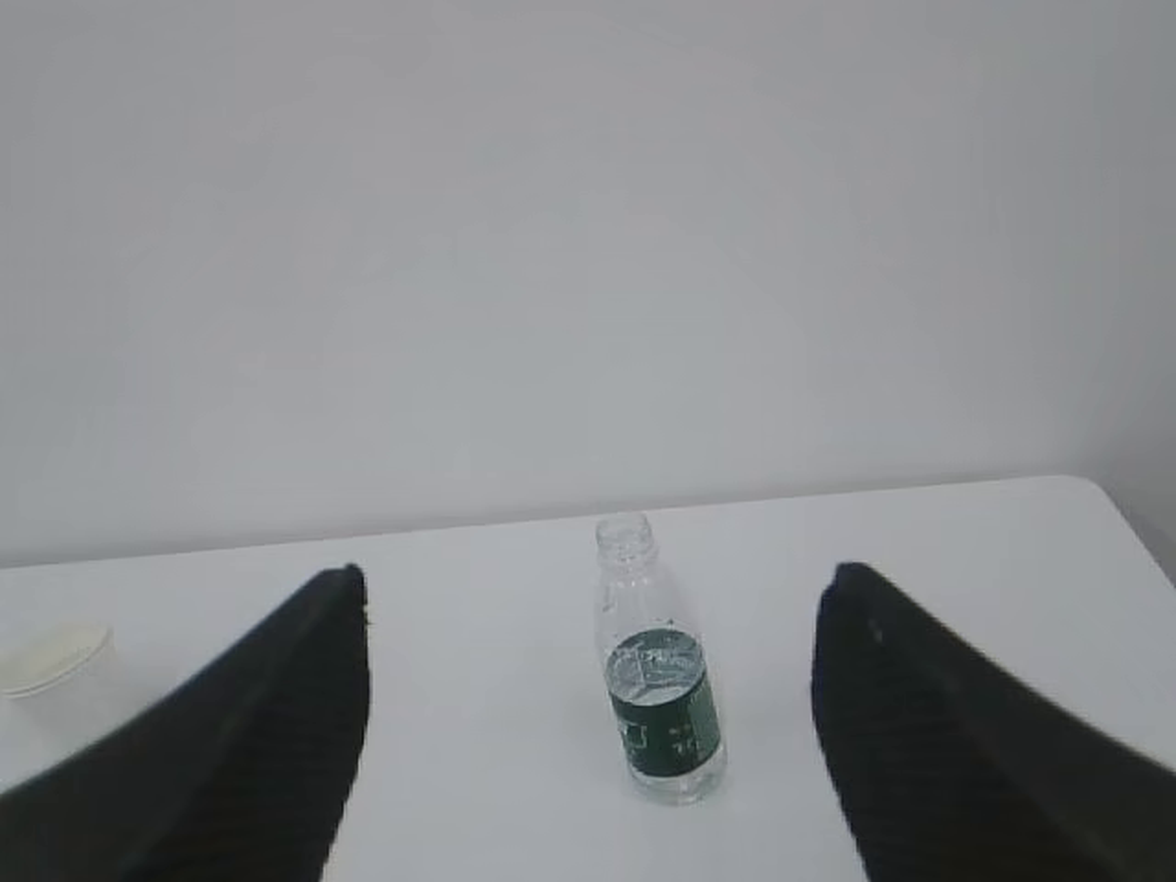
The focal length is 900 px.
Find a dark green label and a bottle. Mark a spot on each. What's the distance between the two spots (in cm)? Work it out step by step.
Dark green label: at (671, 735), depth: about 48.8 cm
Bottle: at (647, 634), depth: about 47.1 cm
Offset in the image plane: about 6.0 cm
Depth offset = 48.8 - 47.1 = 1.7 cm
Straight-line distance = sqrt(offset in the image plane^2 + depth offset^2) = sqrt(6.0^2 + 1.7^2) = 6.2 cm
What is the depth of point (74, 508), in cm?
84.1
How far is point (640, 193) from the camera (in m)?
0.654
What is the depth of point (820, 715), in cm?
11.7
